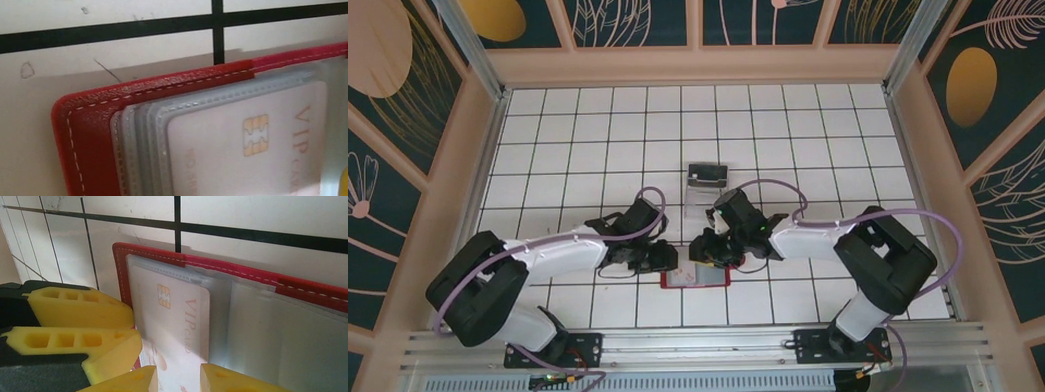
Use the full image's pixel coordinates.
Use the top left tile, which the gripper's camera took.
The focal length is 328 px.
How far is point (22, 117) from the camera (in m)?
0.075
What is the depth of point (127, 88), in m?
0.082
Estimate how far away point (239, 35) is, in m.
0.096
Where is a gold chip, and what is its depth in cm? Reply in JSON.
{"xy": [255, 135], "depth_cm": 9.4}
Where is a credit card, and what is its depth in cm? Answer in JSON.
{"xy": [236, 187], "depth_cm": 9.6}
